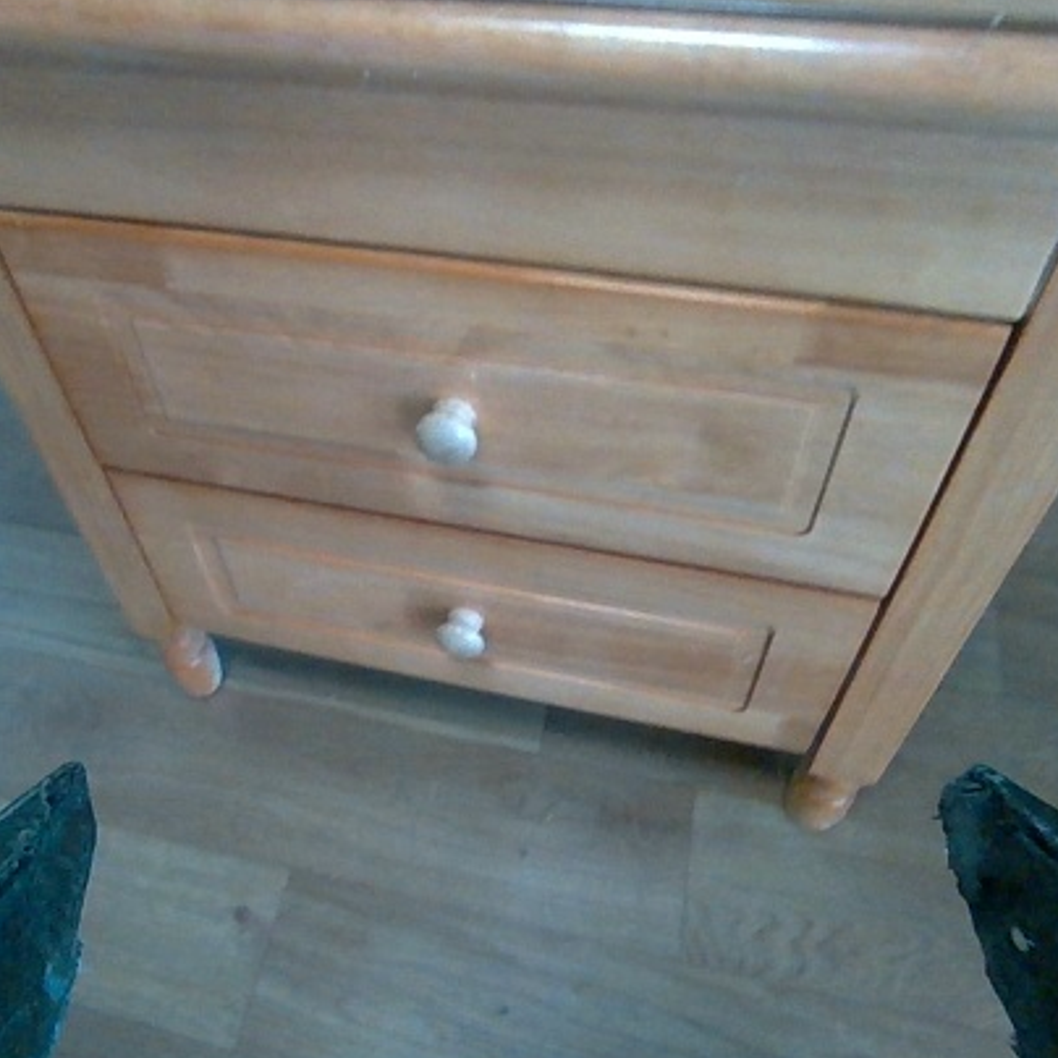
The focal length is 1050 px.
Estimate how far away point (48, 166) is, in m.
0.38
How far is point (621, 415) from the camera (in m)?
0.40
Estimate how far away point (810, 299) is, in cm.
33.7
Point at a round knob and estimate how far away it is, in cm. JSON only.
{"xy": [449, 441], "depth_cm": 40.7}
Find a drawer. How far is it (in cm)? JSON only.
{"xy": [645, 642], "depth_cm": 51.6}
